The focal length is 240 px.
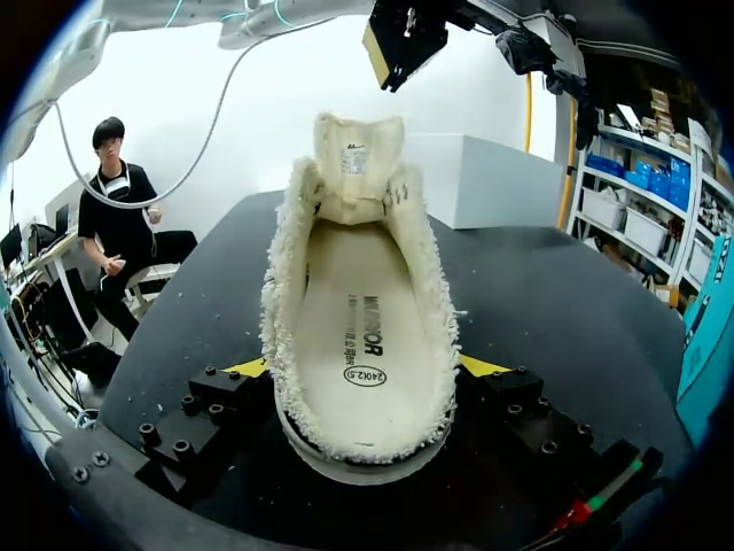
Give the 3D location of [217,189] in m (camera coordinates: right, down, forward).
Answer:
(-0.920, -0.502, 1.204)

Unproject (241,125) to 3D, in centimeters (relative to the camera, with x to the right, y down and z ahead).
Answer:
(-71.9, -82.9, 104.5)

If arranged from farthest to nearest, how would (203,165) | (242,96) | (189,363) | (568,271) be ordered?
(203,165)
(242,96)
(568,271)
(189,363)

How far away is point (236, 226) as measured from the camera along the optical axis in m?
0.34

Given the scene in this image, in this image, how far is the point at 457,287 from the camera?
0.660ft

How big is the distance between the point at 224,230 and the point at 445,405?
38.2 centimetres

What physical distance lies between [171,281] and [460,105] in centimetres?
174.7

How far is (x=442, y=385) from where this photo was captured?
74 millimetres

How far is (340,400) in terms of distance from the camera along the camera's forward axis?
7.6 cm

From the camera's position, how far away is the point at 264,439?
0.08 metres

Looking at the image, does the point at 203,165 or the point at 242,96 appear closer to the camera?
the point at 242,96

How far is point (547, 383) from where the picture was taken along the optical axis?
10.6 cm

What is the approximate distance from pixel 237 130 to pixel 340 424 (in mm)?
1498

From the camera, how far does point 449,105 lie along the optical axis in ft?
4.09

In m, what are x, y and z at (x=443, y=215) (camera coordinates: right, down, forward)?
(0.116, -0.090, 0.361)

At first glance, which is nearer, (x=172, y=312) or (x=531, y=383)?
(x=531, y=383)

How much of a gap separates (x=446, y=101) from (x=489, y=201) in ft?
4.54

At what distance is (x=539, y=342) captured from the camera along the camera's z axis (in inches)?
5.40

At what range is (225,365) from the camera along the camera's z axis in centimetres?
11.8

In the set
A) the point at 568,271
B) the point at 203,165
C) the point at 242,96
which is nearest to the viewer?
the point at 568,271

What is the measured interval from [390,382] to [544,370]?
111 millimetres

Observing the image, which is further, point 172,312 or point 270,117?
point 270,117

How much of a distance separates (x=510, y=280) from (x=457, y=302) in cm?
8.1
